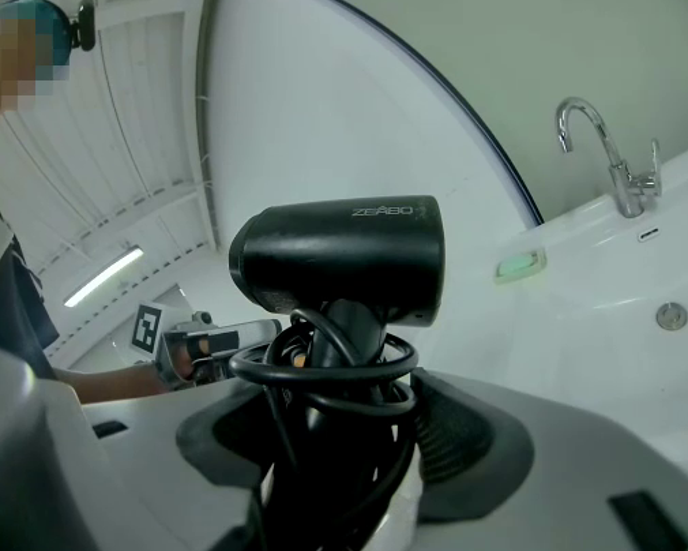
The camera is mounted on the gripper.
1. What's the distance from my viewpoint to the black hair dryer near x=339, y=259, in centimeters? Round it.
Roughly 10cm
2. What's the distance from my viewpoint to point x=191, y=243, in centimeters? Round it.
Roughly 302cm
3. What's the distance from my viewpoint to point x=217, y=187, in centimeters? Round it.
Roughly 189cm
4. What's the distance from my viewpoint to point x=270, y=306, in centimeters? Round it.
Roughly 13cm
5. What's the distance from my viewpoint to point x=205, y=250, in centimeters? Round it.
Roughly 330cm
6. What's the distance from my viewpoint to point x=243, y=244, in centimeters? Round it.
Roughly 12cm
